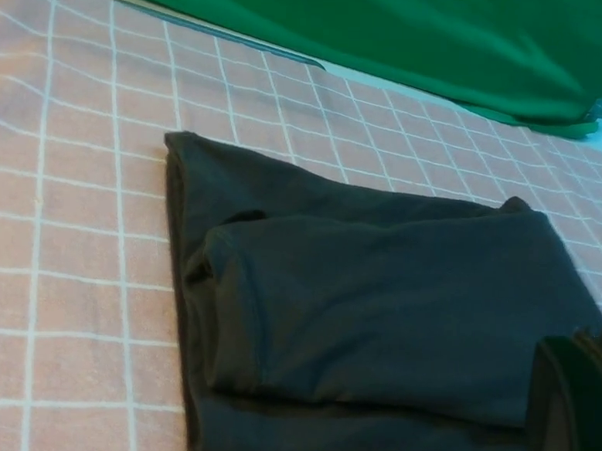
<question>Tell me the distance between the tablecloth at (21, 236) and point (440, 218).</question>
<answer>About 31.7 centimeters.</answer>
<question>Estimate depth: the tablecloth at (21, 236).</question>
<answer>About 39.9 centimeters.</answer>
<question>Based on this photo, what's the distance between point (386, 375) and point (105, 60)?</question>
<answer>About 33.6 centimeters.</answer>
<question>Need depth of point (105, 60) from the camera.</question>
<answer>About 55.5 centimeters.</answer>
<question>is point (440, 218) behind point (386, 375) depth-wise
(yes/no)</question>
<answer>Yes.</answer>
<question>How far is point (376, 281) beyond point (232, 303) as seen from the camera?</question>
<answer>About 6.8 centimeters.</answer>
